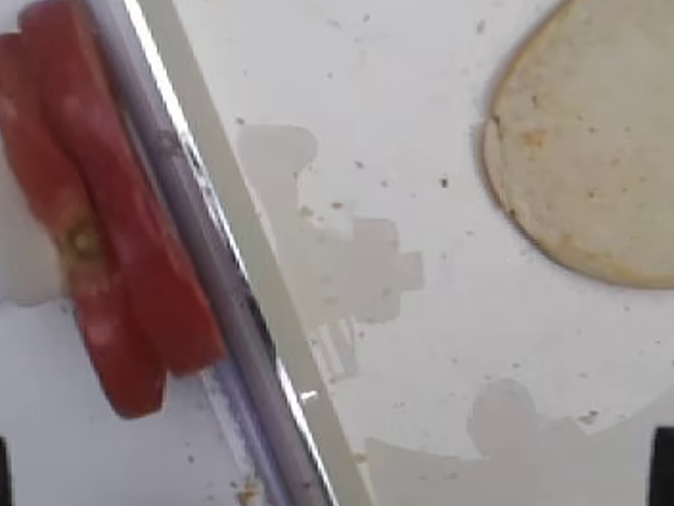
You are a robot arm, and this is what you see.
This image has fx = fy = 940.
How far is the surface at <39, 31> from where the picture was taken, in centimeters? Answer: 19.8 centimeters
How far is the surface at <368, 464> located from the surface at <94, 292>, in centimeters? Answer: 10.6 centimeters
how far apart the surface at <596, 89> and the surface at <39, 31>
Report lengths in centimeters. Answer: 14.9 centimeters
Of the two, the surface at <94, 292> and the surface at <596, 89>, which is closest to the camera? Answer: the surface at <94, 292>
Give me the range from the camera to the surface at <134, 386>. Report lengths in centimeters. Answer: 21.4 centimeters
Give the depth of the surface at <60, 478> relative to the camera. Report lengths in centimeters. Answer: 26.7 centimeters
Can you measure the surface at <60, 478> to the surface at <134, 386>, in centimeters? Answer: 7.1 centimeters
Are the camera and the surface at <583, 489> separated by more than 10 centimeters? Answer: yes
